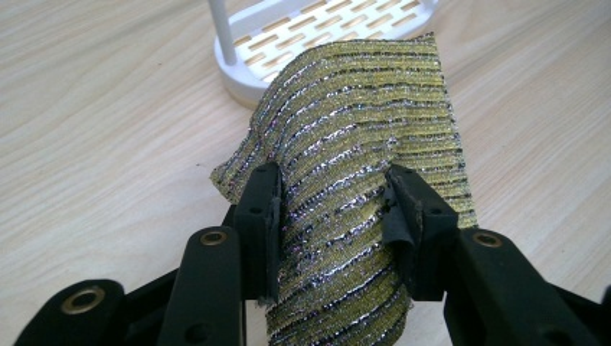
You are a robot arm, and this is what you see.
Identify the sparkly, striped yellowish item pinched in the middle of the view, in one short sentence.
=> It is a glittery scouring cloth.
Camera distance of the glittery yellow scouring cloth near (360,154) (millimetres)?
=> From the lens, the glittery yellow scouring cloth near (360,154) is about 92 mm away.
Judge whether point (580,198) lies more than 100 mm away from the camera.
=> yes
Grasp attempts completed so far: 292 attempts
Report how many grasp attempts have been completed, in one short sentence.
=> 292 grasp attempts have been completed.
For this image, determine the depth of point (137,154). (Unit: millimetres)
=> Point (137,154) has a depth from the camera of 193 mm.
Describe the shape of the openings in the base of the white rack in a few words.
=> Narrow, elongated slots
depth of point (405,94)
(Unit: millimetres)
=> The camera depth at point (405,94) is 111 mm.
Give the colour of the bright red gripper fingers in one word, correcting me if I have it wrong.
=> Black
